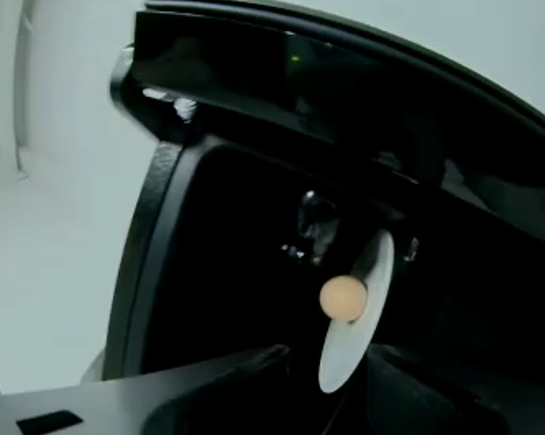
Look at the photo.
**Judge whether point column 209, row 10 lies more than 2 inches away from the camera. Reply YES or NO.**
YES.

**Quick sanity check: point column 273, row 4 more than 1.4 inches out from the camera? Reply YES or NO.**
YES.

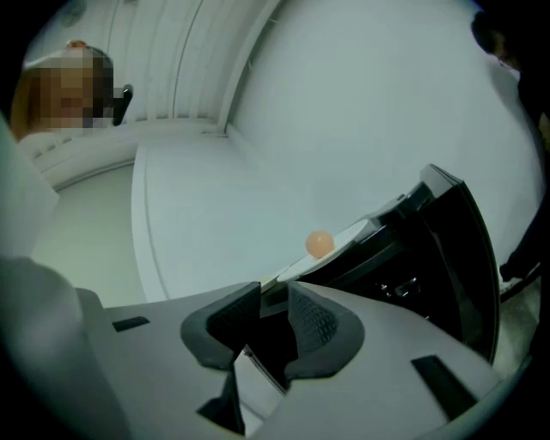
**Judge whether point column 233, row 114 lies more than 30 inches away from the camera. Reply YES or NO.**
YES.

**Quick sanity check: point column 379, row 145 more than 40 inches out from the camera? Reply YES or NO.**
NO.

